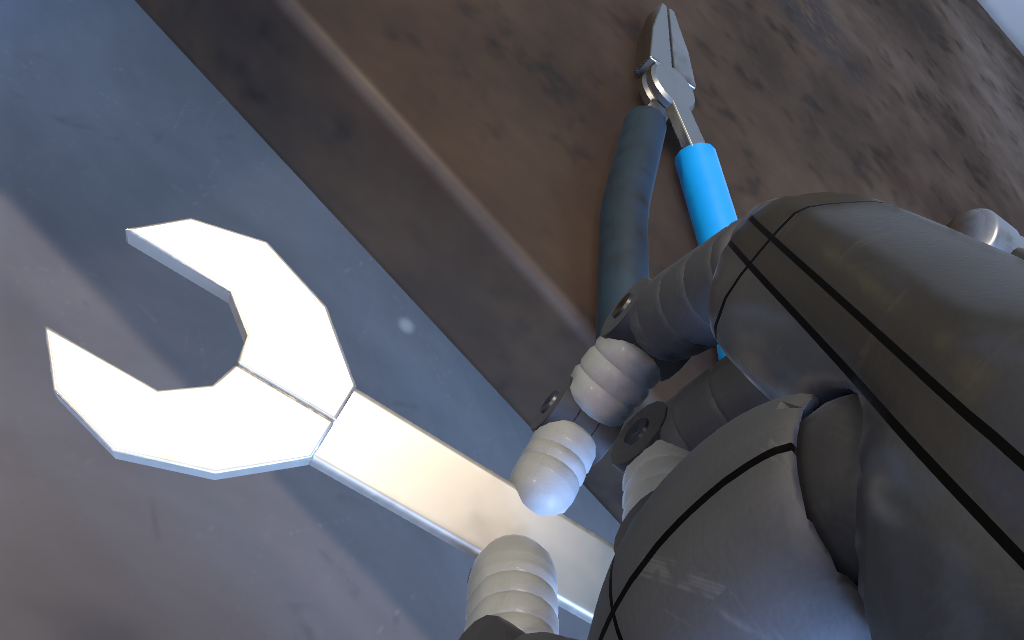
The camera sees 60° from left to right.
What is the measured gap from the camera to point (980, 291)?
0.240ft

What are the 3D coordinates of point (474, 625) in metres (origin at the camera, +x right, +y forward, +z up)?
(-0.005, 0.124, -0.042)

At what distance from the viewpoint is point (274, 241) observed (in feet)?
1.185

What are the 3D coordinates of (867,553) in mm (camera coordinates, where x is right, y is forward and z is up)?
(27, 67, -18)

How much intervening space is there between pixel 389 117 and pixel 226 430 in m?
0.095

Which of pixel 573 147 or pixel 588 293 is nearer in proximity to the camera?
pixel 588 293

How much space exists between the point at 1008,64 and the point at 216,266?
2.131ft

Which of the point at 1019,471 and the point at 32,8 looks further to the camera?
the point at 32,8

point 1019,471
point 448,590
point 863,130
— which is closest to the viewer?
point 1019,471

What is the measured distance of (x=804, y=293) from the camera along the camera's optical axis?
0.091 m

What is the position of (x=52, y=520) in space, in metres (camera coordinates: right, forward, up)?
(-0.136, 0.262, -0.059)

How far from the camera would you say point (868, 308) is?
3.18 inches

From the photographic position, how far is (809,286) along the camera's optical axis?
3.58 inches

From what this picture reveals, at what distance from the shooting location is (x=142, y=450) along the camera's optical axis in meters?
0.129

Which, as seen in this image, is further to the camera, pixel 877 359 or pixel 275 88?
pixel 275 88

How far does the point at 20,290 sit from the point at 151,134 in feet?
0.294

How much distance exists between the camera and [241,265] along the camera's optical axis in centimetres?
14.3

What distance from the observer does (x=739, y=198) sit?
28.4cm

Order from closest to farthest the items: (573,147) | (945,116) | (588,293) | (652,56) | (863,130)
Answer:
(588,293), (573,147), (652,56), (863,130), (945,116)

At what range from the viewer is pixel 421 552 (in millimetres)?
332

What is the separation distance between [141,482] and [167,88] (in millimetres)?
171

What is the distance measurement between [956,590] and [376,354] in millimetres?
318
